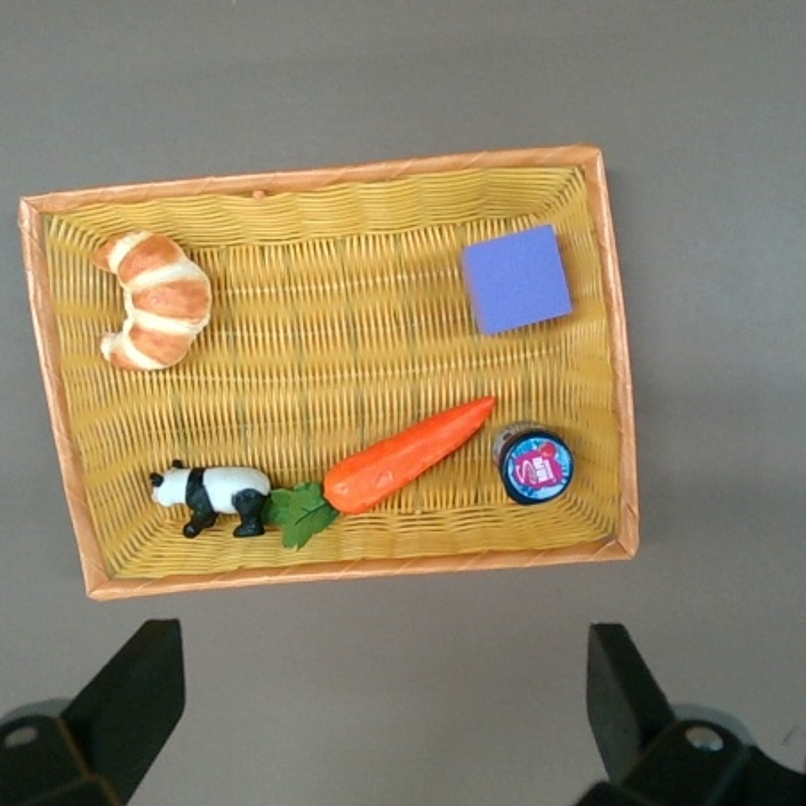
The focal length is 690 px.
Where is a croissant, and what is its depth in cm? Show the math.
Position in the image: (166, 287)
Edge pixels: (148, 233), (160, 368)
Size in the image = √((160 − 148)² + (368 − 233)²) = 136 px
Real size ≈ 9.5 cm
Depth = focal length × real size / size in the image = 690 × 9.5 / 136 = 48.2 cm
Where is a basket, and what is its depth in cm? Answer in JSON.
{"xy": [341, 337], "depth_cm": 52.7}
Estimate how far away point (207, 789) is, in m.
0.570
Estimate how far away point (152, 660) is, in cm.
13.5
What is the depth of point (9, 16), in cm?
50.7
